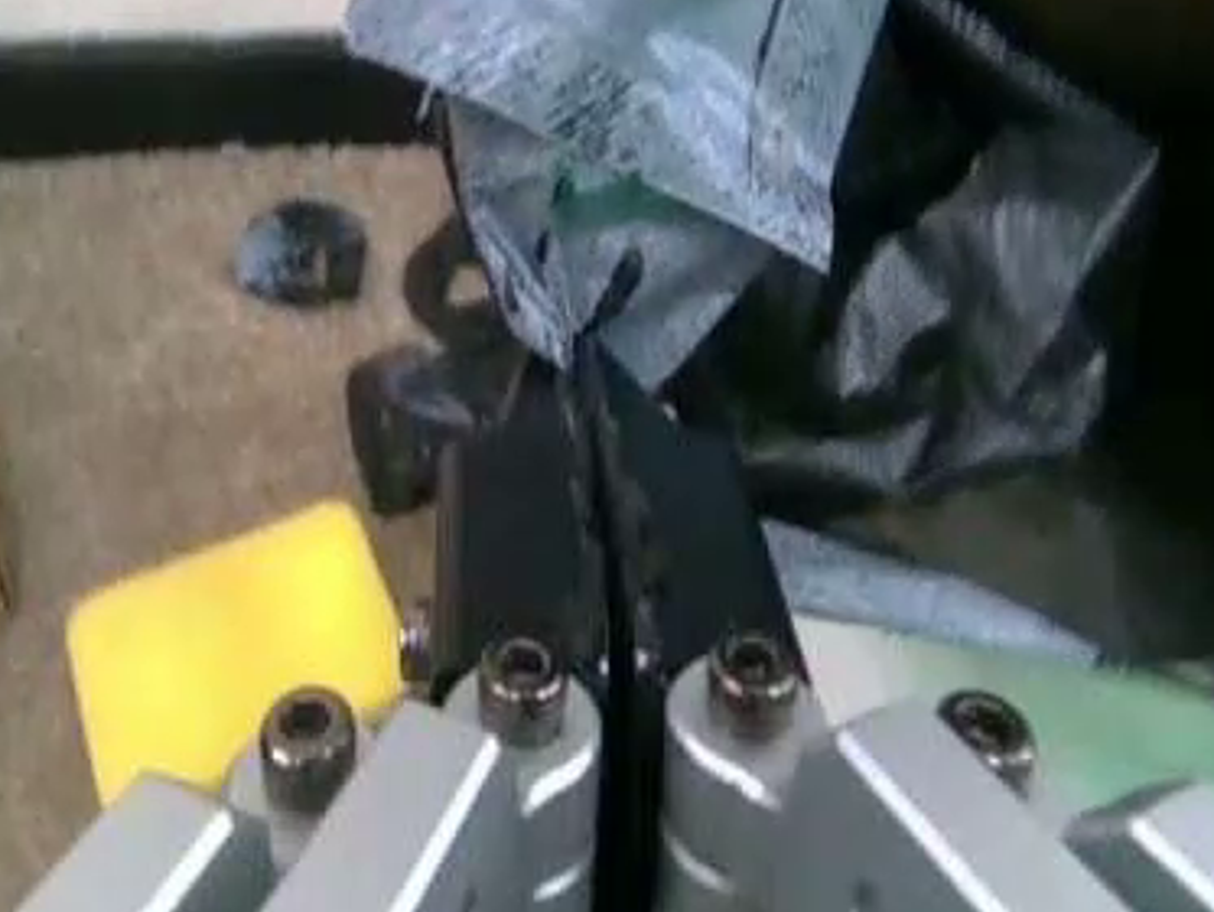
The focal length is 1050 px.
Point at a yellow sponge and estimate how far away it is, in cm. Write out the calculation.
Pixel: (242, 643)
Endpoints: (80, 715), (390, 597)
Size in the image = √((390 - 80)² + (715 - 597)²) = 332 px
Real size ≈ 11.3 cm
Distance from the camera = focal length · real size / size in the image = 1050 · 11.3 / 332 = 35.7 cm
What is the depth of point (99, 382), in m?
0.458
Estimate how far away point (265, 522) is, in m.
0.434
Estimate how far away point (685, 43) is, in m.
0.128
